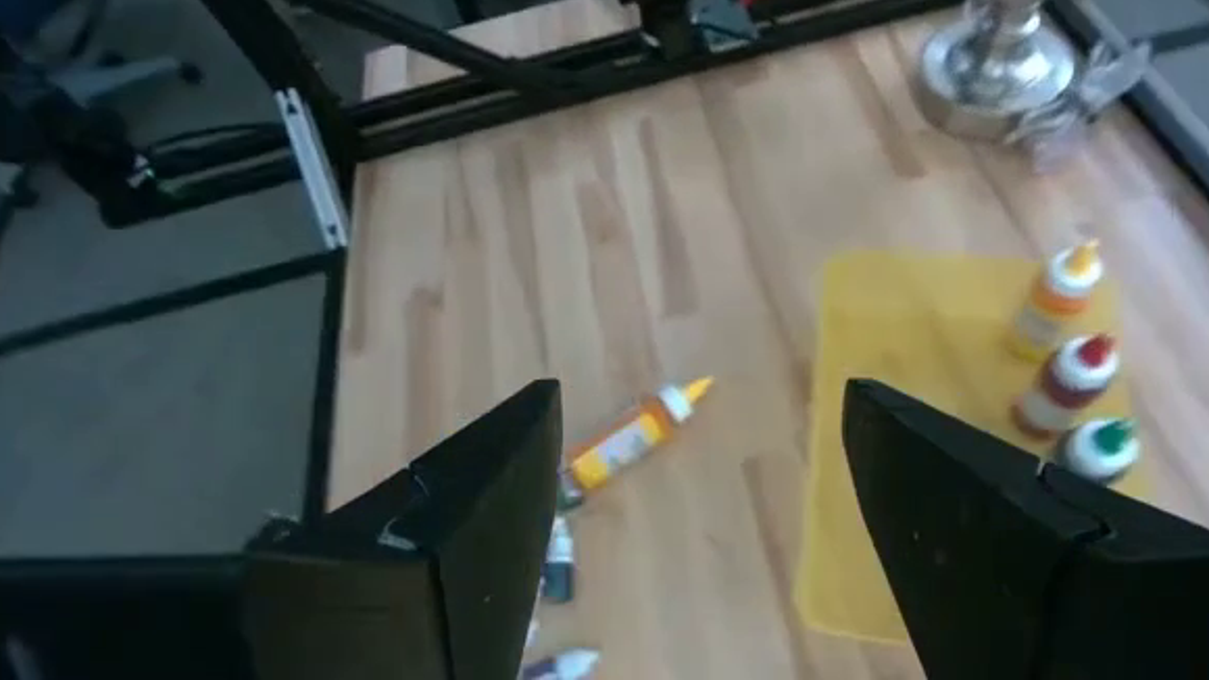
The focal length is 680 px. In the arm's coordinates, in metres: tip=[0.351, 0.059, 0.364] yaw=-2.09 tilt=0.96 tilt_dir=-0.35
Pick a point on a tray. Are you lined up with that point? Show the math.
Tray: pixel (905, 336)
Spot straight below the gripper: (808, 654)
Offset right in the image ~ 0.098 m
Offset up in the image ~ 0.214 m
Image right, in the arm's axes = (cos(yaw), sin(yaw)) = (cos(-2.09), sin(-2.09)) = (-0.496, -0.868)
Image up, in the arm's axes = (-sin(yaw), cos(yaw)) = (0.868, -0.496)
Move = offset right * image right + offset up * image up = 0.098 * (-0.496, -0.868) + 0.214 * (0.868, -0.496) = (0.137, -0.191) m
New position = tip + move = (0.351, 0.059) + (0.137, -0.191) = (0.488, -0.132) m
Length of the move = sqrt(0.137**2 + (-0.191)**2) = 0.235 m
Lined up (within 0.02 m)? 0.235 >= 0.02, so no
